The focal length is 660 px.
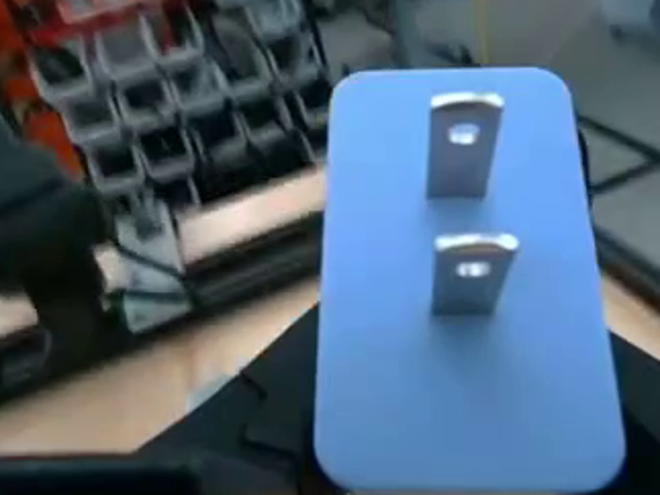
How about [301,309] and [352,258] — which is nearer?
[352,258]

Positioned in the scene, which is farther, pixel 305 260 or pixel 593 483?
pixel 305 260

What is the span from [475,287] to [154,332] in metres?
0.490

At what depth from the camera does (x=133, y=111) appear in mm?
2061

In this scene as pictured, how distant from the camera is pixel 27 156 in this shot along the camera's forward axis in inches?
18.94

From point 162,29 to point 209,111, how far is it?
0.924 feet

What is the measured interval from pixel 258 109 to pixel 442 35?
1747 mm

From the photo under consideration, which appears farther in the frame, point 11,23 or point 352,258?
point 11,23

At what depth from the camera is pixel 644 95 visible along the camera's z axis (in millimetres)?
2504

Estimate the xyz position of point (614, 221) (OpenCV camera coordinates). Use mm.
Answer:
(837, -75, 1883)

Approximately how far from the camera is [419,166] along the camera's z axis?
77mm

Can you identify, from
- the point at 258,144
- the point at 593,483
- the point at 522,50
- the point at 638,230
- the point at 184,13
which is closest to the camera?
the point at 593,483

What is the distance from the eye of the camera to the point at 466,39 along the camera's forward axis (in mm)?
3359

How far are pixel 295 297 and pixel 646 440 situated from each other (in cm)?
47.7

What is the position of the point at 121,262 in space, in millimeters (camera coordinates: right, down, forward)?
(-185, 13, 600)

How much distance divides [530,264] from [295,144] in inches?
84.57

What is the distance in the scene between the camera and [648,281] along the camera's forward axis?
425 mm

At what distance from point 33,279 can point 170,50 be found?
1.660 meters

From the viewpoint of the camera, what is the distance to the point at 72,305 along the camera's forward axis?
0.506 metres

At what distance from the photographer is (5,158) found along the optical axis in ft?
1.562

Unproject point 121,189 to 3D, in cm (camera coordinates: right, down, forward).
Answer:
(-66.9, -19.1, 215.0)

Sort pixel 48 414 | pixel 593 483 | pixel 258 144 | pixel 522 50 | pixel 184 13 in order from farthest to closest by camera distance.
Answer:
pixel 522 50, pixel 258 144, pixel 184 13, pixel 48 414, pixel 593 483

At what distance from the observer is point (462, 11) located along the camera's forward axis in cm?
379.7
